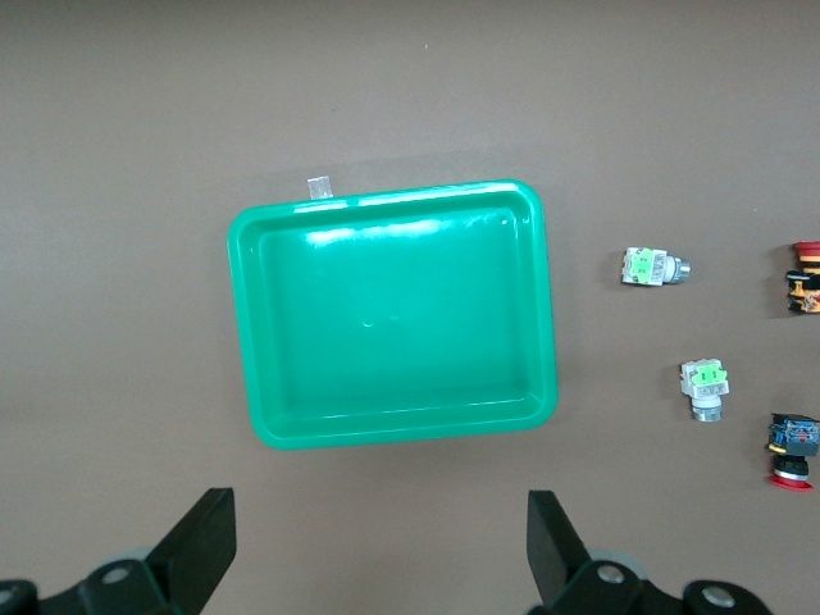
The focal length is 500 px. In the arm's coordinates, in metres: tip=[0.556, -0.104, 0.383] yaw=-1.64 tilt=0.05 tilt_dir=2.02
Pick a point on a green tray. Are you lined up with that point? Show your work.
Green tray: pixel (391, 313)
Spot straight below the gripper: (421, 328)
Error right in the picture ≈ -0.033 m
Error up in the picture ≈ 0.018 m
Picture right, in the arm's axes = (cos(yaw), sin(yaw)) = (cos(-1.64), sin(-1.64)) = (-0.069, -0.998)
Picture up, in the arm's axes = (-sin(yaw), cos(yaw)) = (0.998, -0.069)
Move = error right × picture right + error up × picture up = -0.033 × (-0.069, -0.998) + 0.018 × (0.998, -0.069) = (0.020, 0.032) m
Goal = tip + move = (0.556, -0.104) + (0.020, 0.032) = (0.576, -0.072) m
Distance to move = √(0.020² + 0.032²) = 0.038 m
Lined up (within 0.02 m)? 0.038 ≥ 0.02, so no
